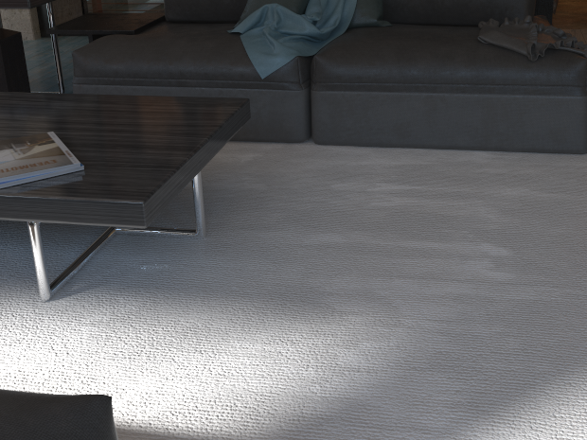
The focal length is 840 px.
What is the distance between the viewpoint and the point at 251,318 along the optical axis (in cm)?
209

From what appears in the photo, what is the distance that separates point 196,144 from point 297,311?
0.58m

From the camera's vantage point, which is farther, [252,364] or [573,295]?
[573,295]

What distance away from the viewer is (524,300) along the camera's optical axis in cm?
210

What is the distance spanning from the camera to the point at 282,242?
2.46 meters

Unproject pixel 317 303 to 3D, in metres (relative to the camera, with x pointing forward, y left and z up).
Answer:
(2.14, -0.06, -0.21)

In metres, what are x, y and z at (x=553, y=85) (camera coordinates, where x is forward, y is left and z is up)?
(2.97, -0.93, 0.48)

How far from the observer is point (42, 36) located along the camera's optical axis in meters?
5.53

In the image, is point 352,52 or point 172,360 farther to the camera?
point 352,52

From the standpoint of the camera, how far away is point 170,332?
2.04 meters

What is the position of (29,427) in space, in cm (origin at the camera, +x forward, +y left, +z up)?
(112, 34, -27)

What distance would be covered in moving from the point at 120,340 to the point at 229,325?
26cm

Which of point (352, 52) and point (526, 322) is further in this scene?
point (352, 52)

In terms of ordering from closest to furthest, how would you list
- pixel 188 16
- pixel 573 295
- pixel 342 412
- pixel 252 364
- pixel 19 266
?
pixel 342 412 < pixel 252 364 < pixel 573 295 < pixel 19 266 < pixel 188 16

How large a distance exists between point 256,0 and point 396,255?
157 centimetres

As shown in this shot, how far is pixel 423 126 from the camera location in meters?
3.12

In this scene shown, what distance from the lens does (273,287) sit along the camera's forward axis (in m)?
2.22

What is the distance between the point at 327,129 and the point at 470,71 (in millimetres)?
582

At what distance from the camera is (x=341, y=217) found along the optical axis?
261cm

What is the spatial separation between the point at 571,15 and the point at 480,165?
556 centimetres

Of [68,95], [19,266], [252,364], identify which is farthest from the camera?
[68,95]

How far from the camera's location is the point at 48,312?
84.5 inches

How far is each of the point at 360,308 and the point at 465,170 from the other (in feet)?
3.33
